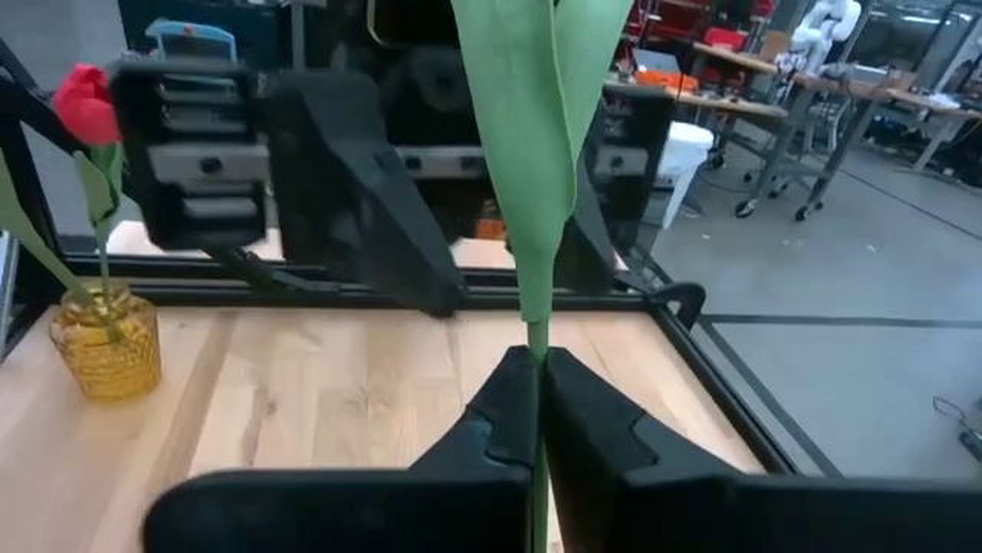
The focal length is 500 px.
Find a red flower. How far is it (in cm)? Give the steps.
Location: (83, 106)
Endpoints: (75, 68), (92, 145)
Size in the image = √((92 − 75)² + (145 − 68)²) = 79 px
True size ≈ 3.8 cm
Distance from the camera = focal length × true size ÷ size in the image = 500 × 3.8 ÷ 79 = 24.1 cm
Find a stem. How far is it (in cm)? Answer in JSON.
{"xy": [537, 327], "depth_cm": 10.5}
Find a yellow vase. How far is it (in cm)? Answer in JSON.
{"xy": [103, 331], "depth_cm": 40.7}
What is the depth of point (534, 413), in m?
0.074
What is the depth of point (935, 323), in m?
2.712
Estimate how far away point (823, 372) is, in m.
2.144
